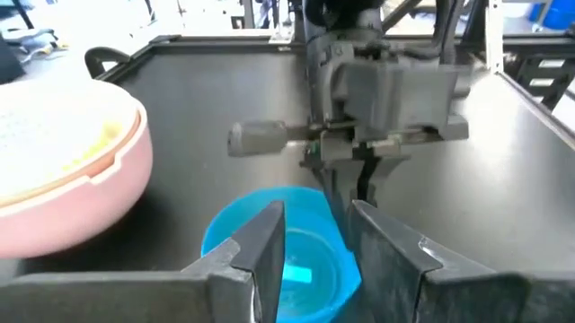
How far left or right should I steer the arm to line up with the pale pink bowl @ (55, 220)?
(A) left: 18.5 cm (B) right: 18.5 cm
A

Which direction and how far sideways to align the fingertips with the small teal bowl @ (322, 278)?
Right: 1.6 cm

Please estimate how far the pale pink bowl @ (55, 220) lies ahead of the gripper tips along its pointing axis.
(A) 4.4 cm (B) 8.9 cm (C) 2.2 cm (D) 18.0 cm
B

